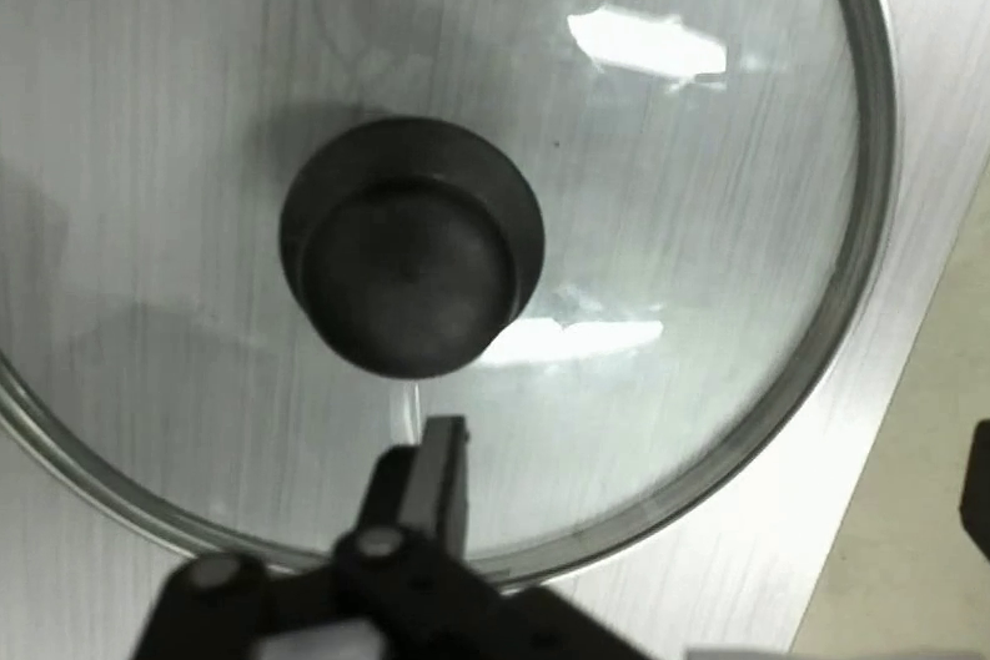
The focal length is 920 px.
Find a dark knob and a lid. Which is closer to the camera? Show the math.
Dark knob: at (408, 222), depth ≈ 18.6 cm
Lid: at (142, 58), depth ≈ 22.1 cm
Depths: 18.6 < 22.1
Answer: dark knob
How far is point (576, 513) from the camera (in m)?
0.290
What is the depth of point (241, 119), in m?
0.229
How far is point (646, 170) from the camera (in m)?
0.243
